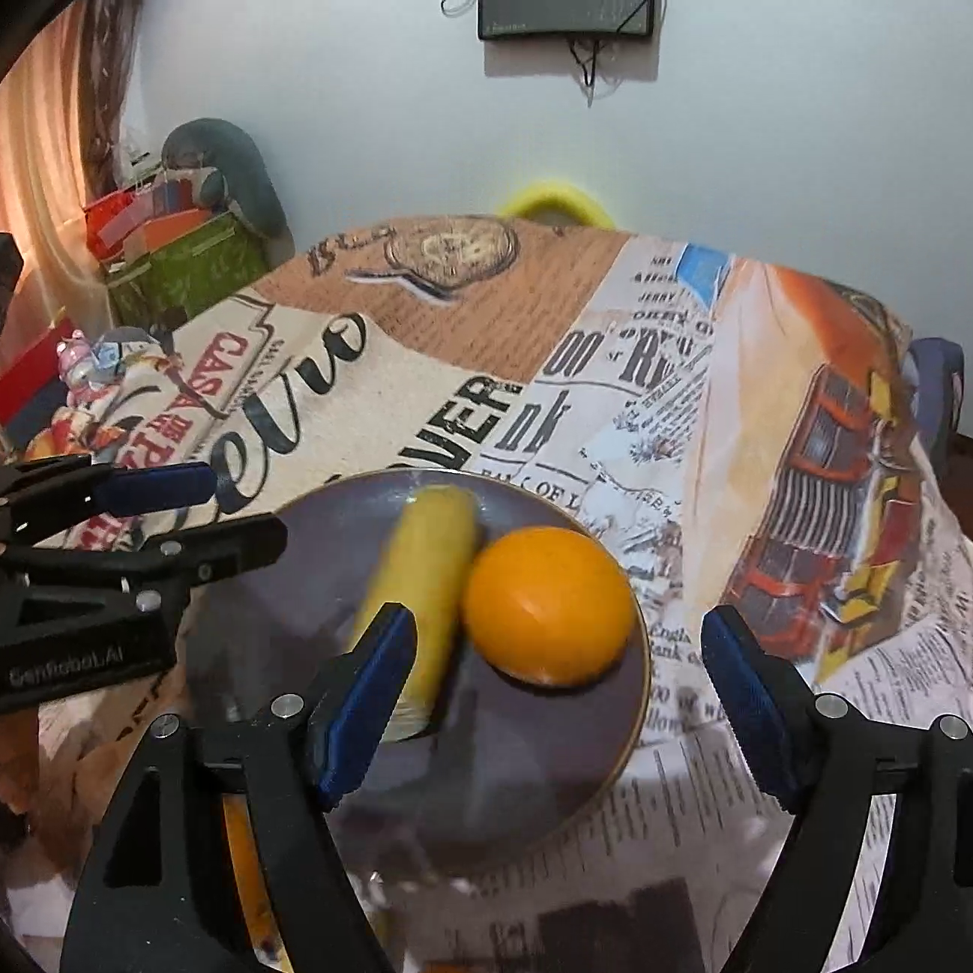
As the camera sees it, how much left or right, up or down, and forward or back does the orange located at (x=546, y=600) need to travel to get to the dark round plate located at (x=509, y=759)?
Left 1.3 cm, then down 5.8 cm, then back 0.8 cm

Is the orange located at (x=546, y=600) thinner than 3.1 cm in width? Return a boolean.
False

